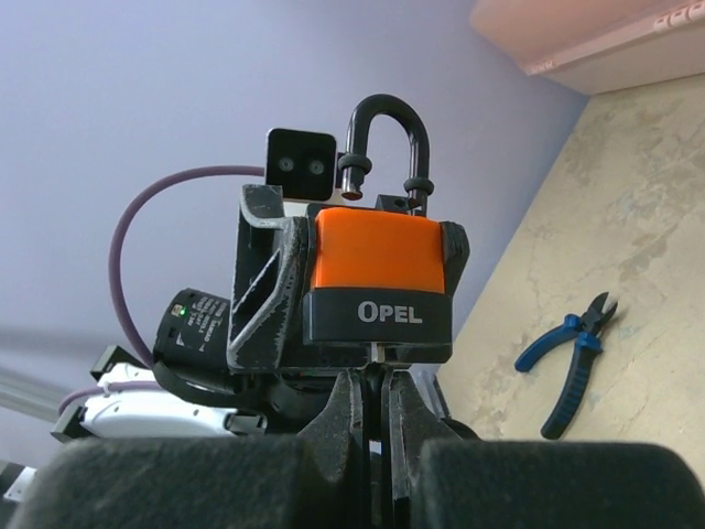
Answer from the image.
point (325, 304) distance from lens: 14.0 centimeters
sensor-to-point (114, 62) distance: 68.1 centimeters
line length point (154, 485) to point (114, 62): 77.7 centimeters
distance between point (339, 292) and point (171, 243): 66.8 centimeters
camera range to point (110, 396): 43.9 centimeters
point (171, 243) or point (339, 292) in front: point (339, 292)
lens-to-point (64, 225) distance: 74.7 centimeters
